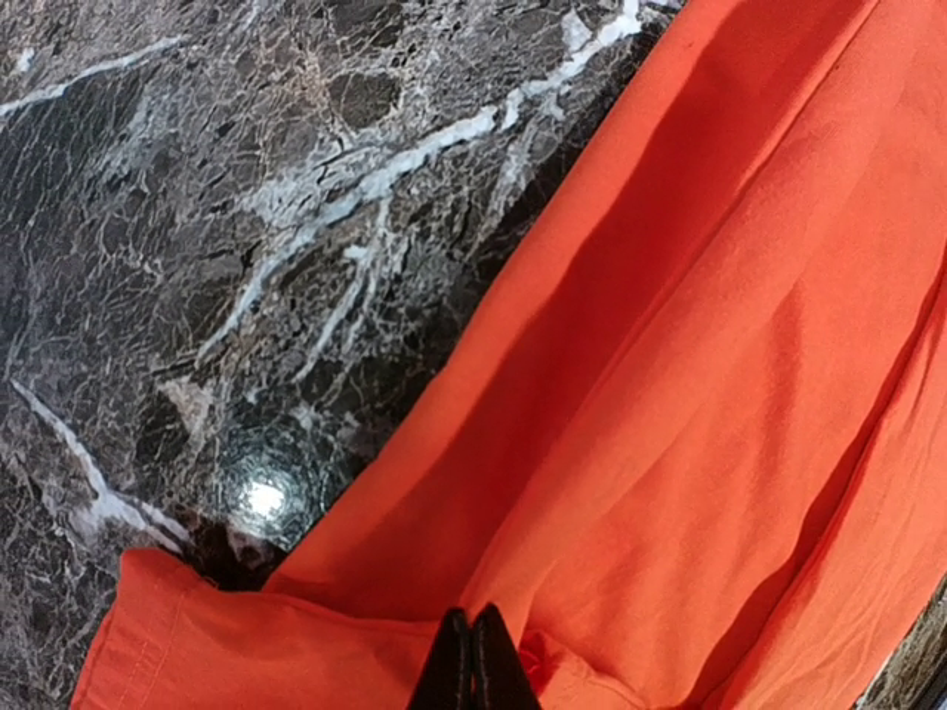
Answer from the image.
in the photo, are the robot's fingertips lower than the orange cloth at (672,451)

yes

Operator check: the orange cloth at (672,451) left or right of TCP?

right

